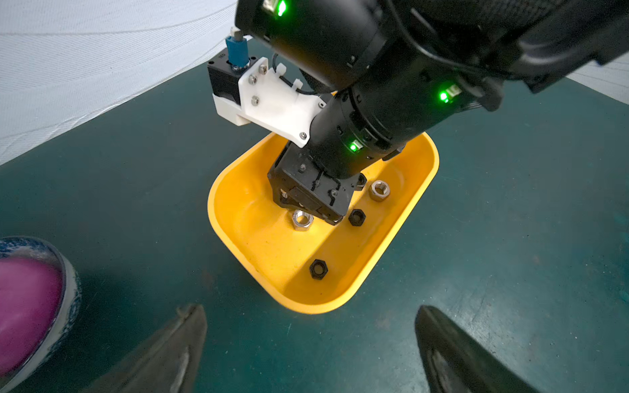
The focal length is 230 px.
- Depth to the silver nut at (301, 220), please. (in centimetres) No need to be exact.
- 27 centimetres.
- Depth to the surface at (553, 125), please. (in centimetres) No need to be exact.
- 39 centimetres.
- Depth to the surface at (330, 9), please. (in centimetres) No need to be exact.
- 10 centimetres.
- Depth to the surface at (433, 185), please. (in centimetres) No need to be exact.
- 32 centimetres.
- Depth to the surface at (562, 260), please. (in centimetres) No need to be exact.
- 28 centimetres.
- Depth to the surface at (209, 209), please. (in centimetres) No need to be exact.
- 21 centimetres.
